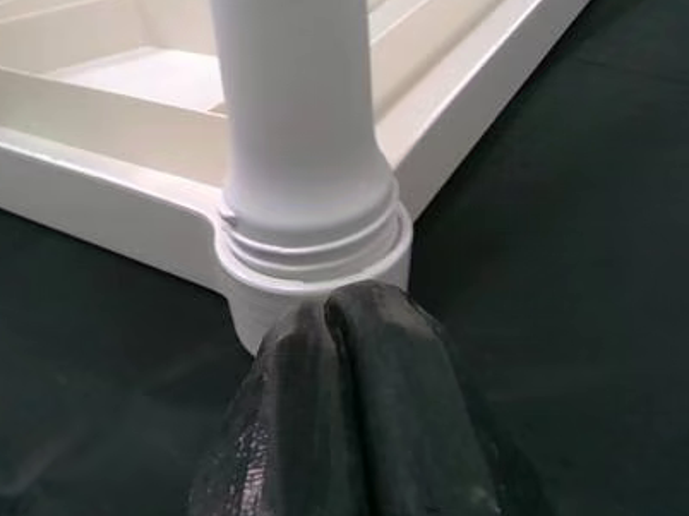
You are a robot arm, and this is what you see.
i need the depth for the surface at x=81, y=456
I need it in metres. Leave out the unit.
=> 0.165
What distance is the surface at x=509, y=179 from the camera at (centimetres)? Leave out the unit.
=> 24.8
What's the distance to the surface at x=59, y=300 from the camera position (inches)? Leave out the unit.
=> 8.4
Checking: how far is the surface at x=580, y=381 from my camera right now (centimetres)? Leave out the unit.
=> 17.3
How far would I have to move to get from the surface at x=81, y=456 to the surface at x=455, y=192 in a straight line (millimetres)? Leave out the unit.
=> 147
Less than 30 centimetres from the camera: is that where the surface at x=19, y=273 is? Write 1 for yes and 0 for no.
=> 1
